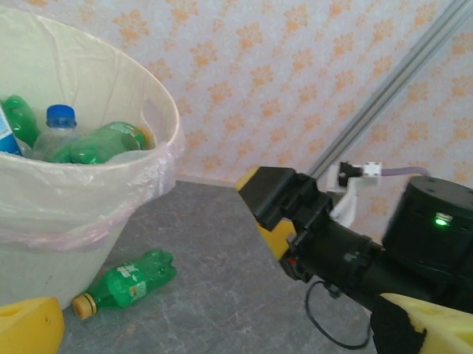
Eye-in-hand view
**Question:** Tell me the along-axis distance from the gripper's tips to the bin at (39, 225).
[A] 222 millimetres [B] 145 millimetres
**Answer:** [B] 145 millimetres

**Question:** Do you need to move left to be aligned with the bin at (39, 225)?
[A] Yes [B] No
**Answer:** [A] Yes

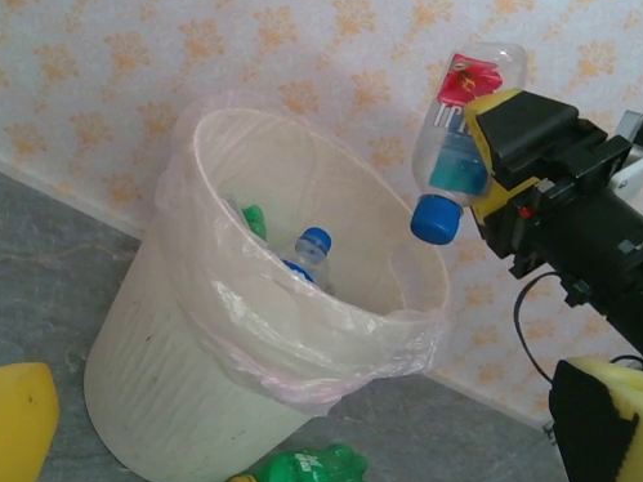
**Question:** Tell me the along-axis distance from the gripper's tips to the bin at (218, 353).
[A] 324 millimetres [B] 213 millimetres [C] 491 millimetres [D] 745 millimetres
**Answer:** [B] 213 millimetres

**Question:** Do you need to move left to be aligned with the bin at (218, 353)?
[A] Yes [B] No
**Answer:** [A] Yes

